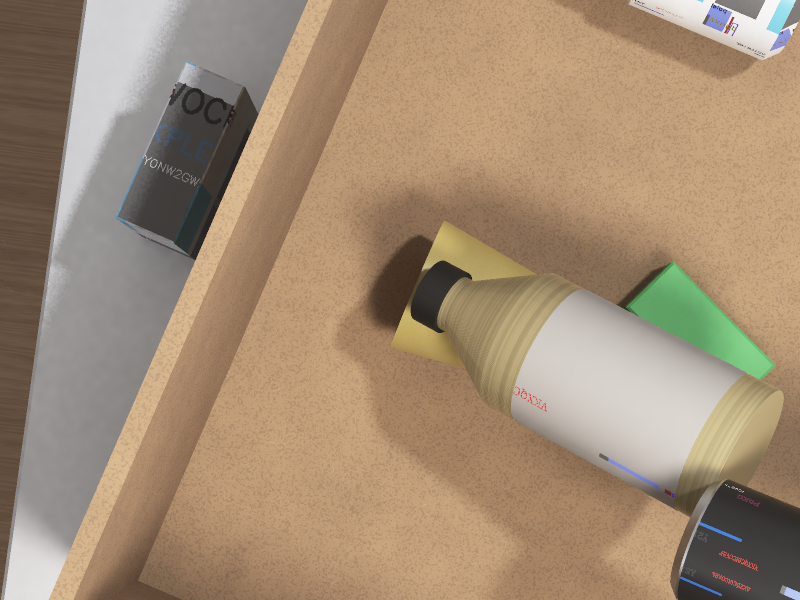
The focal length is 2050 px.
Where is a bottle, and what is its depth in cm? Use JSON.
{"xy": [603, 381], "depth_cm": 85.3}
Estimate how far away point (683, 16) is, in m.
0.957
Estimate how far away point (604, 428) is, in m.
0.854
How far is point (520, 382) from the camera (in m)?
0.869
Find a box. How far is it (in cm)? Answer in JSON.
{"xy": [189, 161], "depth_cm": 91.0}
